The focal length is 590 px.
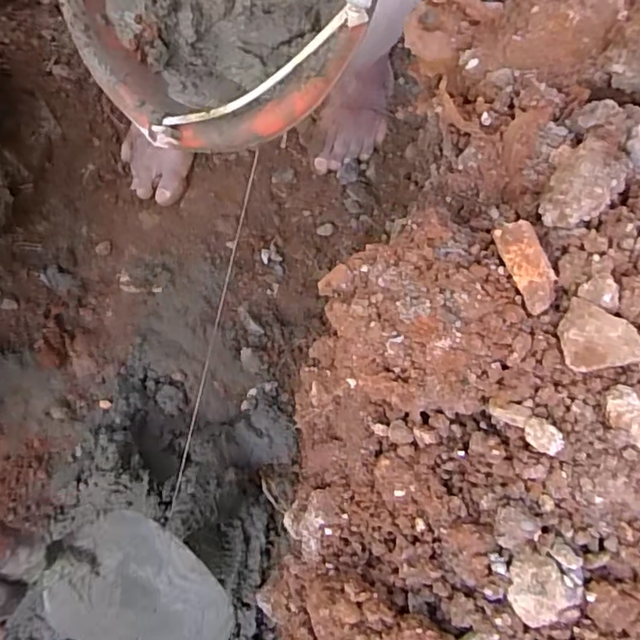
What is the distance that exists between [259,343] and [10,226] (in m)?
0.297

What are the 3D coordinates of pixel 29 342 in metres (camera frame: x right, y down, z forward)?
(-0.317, 0.024, 0.640)

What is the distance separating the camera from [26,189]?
66.4 cm

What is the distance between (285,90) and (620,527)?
31.3cm

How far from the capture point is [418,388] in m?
0.225

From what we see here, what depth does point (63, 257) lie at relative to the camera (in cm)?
68.2

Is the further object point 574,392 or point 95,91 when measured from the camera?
point 95,91

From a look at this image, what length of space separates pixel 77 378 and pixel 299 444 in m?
0.262

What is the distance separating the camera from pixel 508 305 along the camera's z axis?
222 millimetres

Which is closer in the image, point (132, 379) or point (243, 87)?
point (243, 87)

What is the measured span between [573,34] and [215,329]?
17.45 inches

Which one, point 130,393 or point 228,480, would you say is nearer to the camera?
point 228,480

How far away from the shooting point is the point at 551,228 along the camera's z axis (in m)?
0.241

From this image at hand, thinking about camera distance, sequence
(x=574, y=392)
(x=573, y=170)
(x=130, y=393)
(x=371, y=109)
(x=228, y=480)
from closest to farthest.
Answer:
(x=574, y=392)
(x=573, y=170)
(x=228, y=480)
(x=130, y=393)
(x=371, y=109)

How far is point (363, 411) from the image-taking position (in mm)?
257

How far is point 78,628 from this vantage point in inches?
16.55

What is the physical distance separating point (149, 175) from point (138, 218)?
0.053 m

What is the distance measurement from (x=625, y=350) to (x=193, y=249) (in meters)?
0.552

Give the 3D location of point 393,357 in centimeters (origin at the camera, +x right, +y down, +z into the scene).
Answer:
(2.9, 1.5, 23.0)

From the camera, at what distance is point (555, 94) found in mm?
336

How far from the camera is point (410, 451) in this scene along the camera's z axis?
23.5 centimetres

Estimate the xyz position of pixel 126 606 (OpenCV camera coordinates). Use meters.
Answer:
(-0.143, 0.212, 0.433)

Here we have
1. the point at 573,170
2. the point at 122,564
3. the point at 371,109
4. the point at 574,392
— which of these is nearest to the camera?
the point at 574,392
